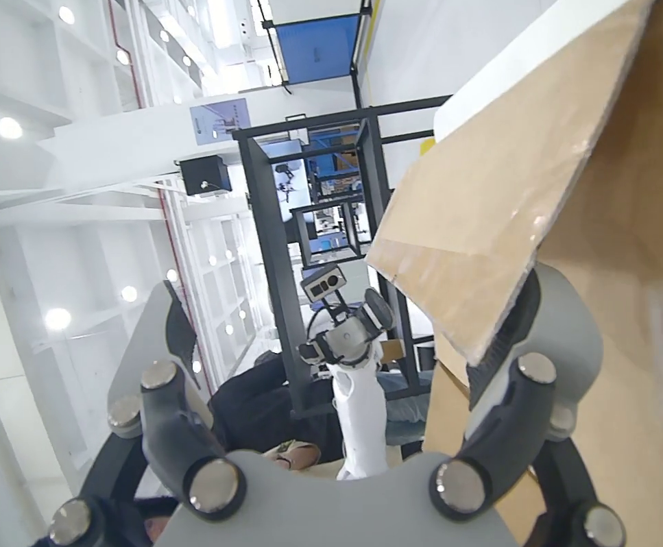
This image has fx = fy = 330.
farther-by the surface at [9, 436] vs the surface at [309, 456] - 1.719 m
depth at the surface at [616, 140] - 0.104 m
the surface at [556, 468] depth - 0.071 m
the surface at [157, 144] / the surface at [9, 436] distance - 2.838 m
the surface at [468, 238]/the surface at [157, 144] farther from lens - the surface at [157, 144]
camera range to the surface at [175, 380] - 0.082 m
